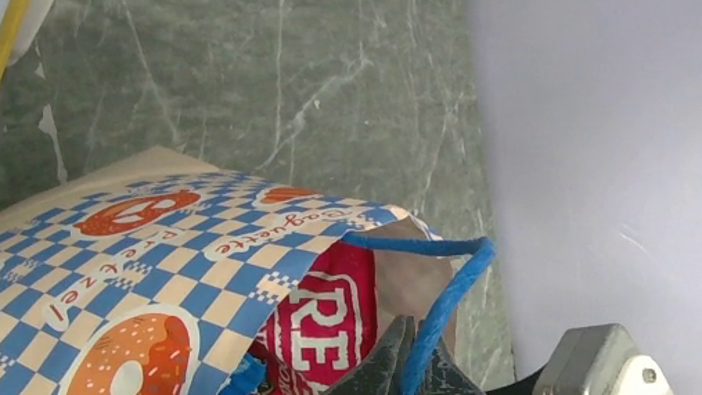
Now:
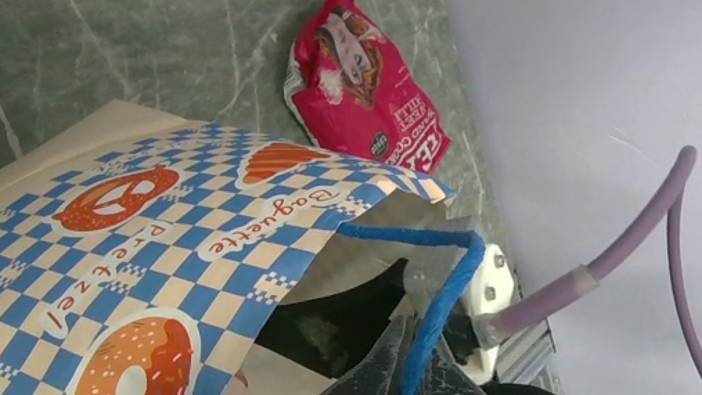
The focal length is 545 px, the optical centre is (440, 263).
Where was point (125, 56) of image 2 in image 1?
[179, 106]
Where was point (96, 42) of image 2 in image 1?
[155, 91]
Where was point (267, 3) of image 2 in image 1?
[315, 72]
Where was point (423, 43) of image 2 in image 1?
[451, 123]
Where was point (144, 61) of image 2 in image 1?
[196, 113]
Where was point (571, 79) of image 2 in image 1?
[587, 174]
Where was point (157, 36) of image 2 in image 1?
[211, 91]
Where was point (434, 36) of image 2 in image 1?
[462, 118]
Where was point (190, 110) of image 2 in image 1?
[229, 163]
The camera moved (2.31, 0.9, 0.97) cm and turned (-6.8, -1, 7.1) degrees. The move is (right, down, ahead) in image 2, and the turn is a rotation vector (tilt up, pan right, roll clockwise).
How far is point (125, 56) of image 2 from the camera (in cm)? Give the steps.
In image 1: (179, 106)
Lens distortion: small
With the camera's turn undone = (179, 106) rotated by (6.8, 1, -7.1) degrees = (159, 70)
Parallax in x = 159 - 125 = 34 px
Pixels from centre = 159 - 440 = -281 px
Depth = (focal length * move right - pixels from centre * move ahead) / parallax = (545 * 2.31 - (-281) * 0.97) / 34 = (1258.95 - (-272.57)) / 34 = 1531.52 / 34 = 45.0 cm
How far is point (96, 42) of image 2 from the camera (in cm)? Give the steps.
In image 1: (155, 91)
Lens distortion: small
With the camera's turn undone = (155, 91) rotated by (6.8, 1, -7.1) degrees = (132, 57)
Parallax in x = 132 - 96 = 36 px
Pixels from centre = 132 - 440 = -308 px
Depth = (focal length * move right - pixels from centre * move ahead) / parallax = (545 * 2.31 - (-308) * 0.97) / 36 = (1258.95 - (-298.76)) / 36 = 1557.71 / 36 = 43.3 cm
